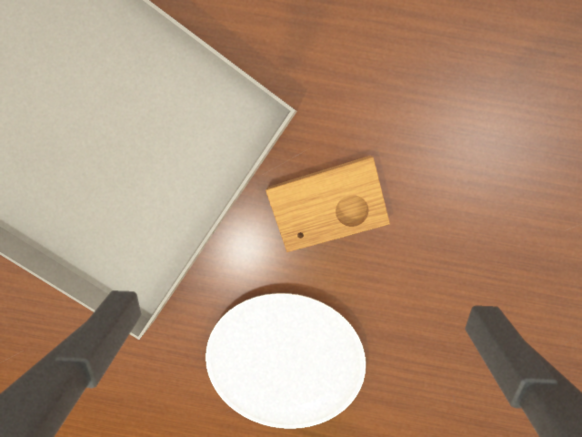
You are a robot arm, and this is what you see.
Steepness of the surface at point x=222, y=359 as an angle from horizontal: 24 degrees
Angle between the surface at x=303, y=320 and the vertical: 90 degrees
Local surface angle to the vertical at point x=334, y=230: 90 degrees
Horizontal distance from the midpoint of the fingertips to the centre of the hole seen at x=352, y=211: 31 mm
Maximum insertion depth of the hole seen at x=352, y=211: 8 mm
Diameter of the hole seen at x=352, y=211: 23 mm
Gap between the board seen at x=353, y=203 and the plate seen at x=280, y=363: 34 mm
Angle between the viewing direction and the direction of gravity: 17 degrees
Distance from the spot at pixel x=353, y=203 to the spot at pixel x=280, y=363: 151 mm
